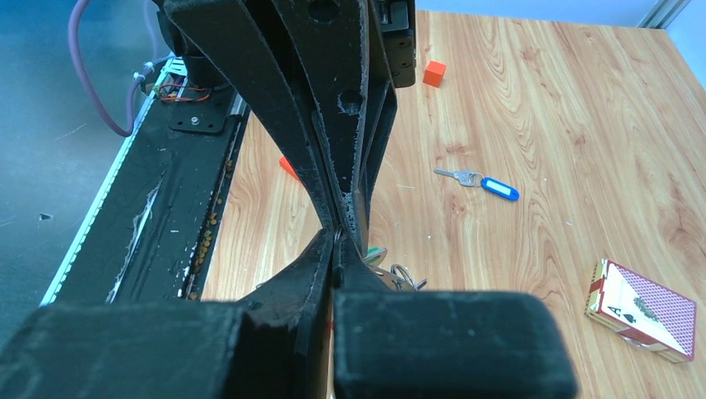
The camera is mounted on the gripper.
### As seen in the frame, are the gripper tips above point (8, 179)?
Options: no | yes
no

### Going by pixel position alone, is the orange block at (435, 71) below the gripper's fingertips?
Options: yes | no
no

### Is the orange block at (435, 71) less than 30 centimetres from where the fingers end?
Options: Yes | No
No

